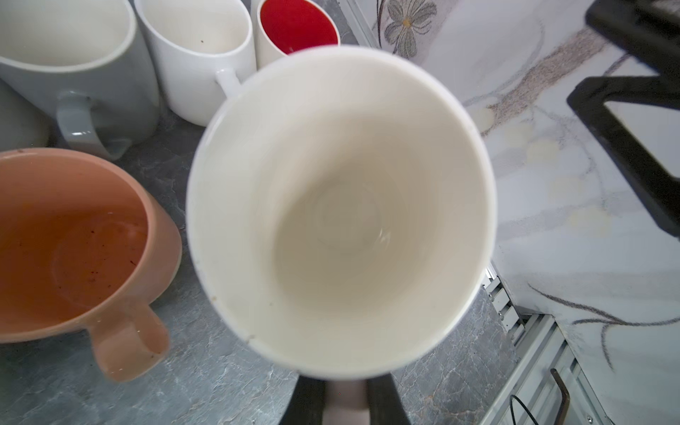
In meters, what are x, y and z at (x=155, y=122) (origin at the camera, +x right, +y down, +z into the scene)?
(-0.178, -0.075, 0.218)

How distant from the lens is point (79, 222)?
0.188 metres

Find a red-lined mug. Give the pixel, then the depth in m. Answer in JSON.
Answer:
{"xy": [298, 25], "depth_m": 0.260}

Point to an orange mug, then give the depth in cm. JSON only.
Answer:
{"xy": [73, 239], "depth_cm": 18.5}

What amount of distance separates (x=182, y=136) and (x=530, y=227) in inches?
18.83

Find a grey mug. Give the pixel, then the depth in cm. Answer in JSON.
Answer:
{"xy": [66, 48], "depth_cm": 17.3}

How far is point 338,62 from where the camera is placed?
0.063m

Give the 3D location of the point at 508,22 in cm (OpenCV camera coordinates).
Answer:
(20.5, -22.4, 30.2)

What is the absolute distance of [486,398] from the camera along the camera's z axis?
0.986 feet

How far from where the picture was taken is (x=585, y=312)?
34.9cm

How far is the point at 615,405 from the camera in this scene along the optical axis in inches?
14.17

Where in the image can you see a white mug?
[199, 45]

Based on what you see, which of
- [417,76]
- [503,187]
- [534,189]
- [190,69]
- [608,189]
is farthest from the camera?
[503,187]

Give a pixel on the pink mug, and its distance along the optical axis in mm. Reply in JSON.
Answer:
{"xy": [162, 241], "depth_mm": 147}

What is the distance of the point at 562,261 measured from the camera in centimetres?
34.9

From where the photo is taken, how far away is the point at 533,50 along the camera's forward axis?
0.961ft

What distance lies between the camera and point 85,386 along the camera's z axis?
0.559 feet

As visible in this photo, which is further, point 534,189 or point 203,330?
point 534,189

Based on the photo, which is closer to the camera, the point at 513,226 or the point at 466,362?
the point at 466,362

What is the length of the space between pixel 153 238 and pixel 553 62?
1.398 feet

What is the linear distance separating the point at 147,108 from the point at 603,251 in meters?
0.525

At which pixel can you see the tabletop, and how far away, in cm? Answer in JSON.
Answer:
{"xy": [192, 386], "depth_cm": 19.2}

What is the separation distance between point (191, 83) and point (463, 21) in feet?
1.197
